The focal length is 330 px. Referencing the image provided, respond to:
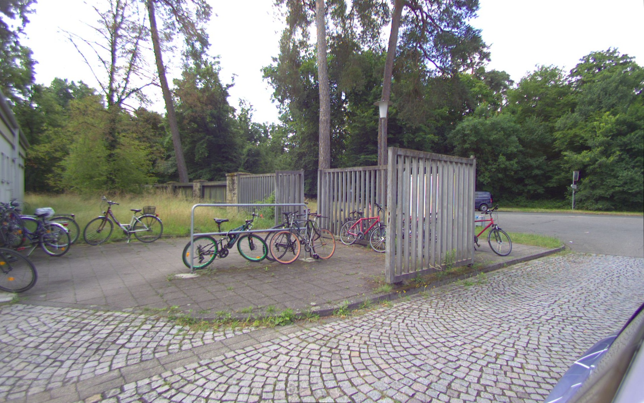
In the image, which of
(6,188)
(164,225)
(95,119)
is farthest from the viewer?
(95,119)

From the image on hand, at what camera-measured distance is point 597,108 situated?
38.5 m

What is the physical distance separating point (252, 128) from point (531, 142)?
54044 mm

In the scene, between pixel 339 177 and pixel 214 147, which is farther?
pixel 214 147

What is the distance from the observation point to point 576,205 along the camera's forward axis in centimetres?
3836

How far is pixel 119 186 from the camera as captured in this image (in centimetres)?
2270

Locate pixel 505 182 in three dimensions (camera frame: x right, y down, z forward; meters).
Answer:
(24.76, -1.93, 43.79)

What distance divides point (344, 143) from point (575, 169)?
1034 inches

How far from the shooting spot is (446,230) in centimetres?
635

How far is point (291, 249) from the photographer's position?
708cm

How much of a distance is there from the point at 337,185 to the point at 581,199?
41096 mm

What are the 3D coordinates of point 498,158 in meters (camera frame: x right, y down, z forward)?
(24.46, -5.07, 45.08)

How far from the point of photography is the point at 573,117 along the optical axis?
3930cm

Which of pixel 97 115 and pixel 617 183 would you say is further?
pixel 617 183

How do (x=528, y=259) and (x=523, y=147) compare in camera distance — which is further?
(x=523, y=147)

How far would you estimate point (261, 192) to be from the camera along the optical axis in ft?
46.3

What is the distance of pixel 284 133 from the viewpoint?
2618 inches

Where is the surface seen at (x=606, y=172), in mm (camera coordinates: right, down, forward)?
(30939, -2561, 35636)

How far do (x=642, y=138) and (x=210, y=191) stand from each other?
4262cm

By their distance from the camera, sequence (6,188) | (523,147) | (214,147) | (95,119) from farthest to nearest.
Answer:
(214,147), (523,147), (95,119), (6,188)

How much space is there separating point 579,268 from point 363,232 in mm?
4981

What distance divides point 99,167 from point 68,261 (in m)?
20.7

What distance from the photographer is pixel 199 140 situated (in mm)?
50054
